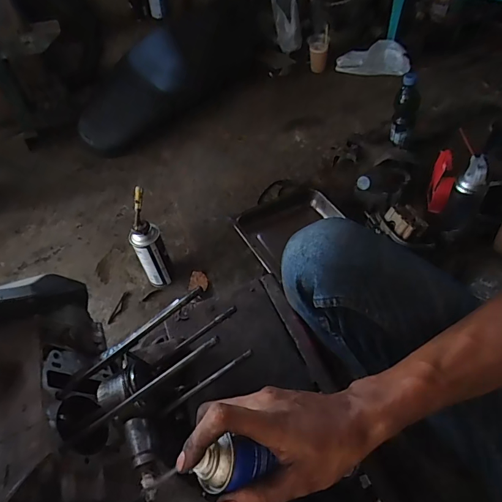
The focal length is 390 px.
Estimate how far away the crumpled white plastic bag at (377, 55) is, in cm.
142.9
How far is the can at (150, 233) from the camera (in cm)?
91.5
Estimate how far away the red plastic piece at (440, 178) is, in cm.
95.4
